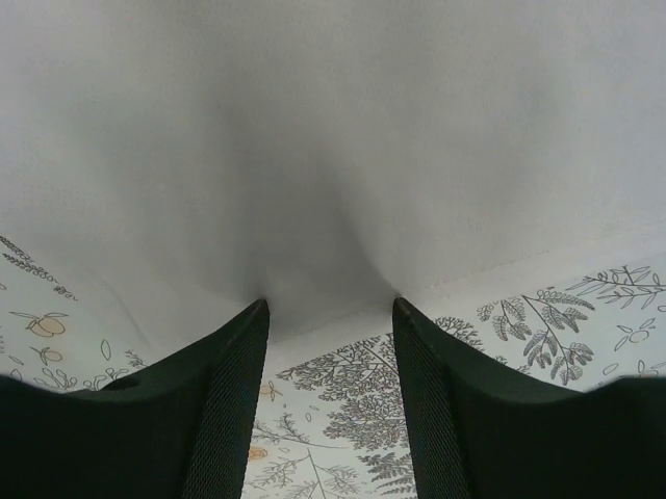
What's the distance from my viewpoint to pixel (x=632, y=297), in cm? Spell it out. sixteen centimetres
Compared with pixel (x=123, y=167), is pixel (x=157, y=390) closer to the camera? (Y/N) Y
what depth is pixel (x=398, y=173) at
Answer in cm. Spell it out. twelve centimetres
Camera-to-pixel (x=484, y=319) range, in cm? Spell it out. sixteen centimetres
